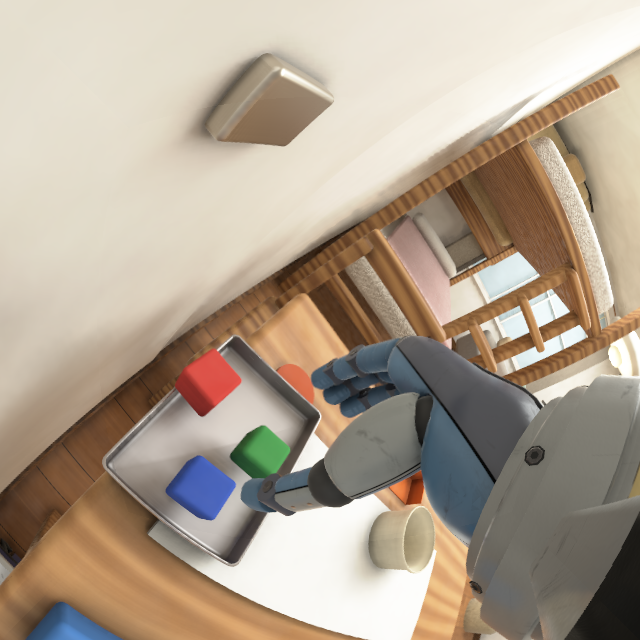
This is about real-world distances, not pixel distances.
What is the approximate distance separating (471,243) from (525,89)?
2.872 m

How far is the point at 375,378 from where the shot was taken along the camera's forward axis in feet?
0.536

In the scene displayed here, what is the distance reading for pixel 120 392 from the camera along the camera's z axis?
0.806m

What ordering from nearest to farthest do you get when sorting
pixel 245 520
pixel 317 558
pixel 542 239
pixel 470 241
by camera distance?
pixel 245 520
pixel 317 558
pixel 542 239
pixel 470 241

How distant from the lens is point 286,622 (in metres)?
0.189

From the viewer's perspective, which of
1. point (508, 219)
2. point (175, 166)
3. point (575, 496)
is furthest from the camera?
point (508, 219)

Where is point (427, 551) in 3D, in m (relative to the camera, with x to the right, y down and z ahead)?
(0.170, 0.365, 0.320)

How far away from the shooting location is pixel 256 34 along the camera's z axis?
0.227ft

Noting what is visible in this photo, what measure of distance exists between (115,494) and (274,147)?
1.018 feet

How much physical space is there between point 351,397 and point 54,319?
0.225 m

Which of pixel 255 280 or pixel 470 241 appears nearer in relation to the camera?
pixel 255 280

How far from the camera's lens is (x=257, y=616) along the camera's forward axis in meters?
0.176

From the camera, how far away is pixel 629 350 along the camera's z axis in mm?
1325

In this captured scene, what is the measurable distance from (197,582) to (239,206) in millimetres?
369

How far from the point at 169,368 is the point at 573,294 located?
186.8cm

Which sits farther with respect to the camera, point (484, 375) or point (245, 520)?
point (245, 520)

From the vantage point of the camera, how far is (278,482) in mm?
96

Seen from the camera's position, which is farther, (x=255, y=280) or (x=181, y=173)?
(x=255, y=280)

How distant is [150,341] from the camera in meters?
0.545

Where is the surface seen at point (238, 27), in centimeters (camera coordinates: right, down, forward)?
(-3.0, -10.7, 6.1)

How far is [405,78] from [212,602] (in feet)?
1.676

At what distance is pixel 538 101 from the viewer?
1.021 meters

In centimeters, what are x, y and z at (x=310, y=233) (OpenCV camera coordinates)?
(-3.6, -32.3, 102.8)
